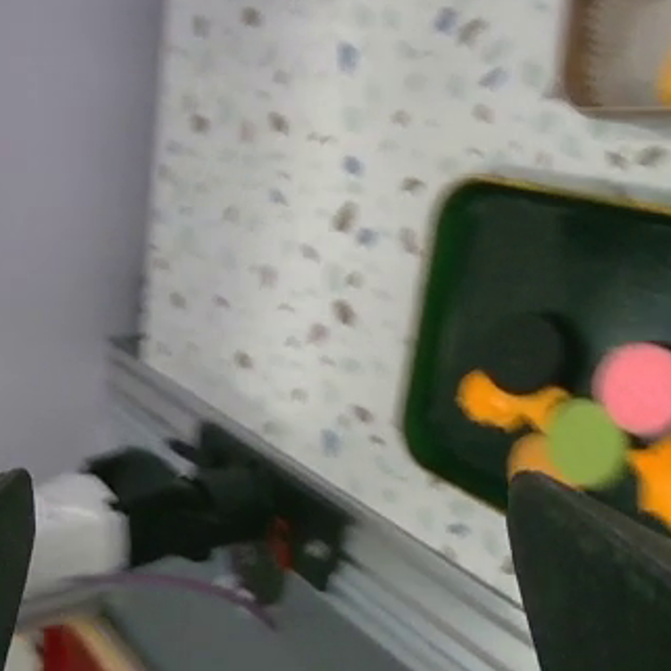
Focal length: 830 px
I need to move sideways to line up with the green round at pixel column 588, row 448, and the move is 6.4 inches right.
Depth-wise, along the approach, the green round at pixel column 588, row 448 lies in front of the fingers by 6.6 inches.
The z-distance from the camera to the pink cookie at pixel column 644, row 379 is 15.7 inches.
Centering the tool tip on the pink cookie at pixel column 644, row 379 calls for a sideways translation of 7.1 inches right.
